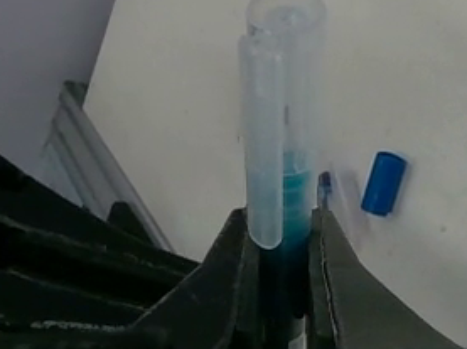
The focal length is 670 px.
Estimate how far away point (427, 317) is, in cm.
32.2
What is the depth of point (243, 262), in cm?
10.7
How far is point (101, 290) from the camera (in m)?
0.153
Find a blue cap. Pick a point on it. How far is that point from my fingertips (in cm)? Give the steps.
Where the fingertips would meet: at (285, 193), depth ≈ 14.9 cm
Blue cap: at (388, 169), depth ≈ 34.1 cm
Forward = object depth - fingertip depth = 34.1 - 14.9 = 19.2 cm
Right of the fingertips ≈ 5.1 cm
Down from the fingertips ≈ 1.1 cm
Total distance = √(forward² + right² + down²) = √(19.2² + 5.1² + 1.1²) = 19.9 cm
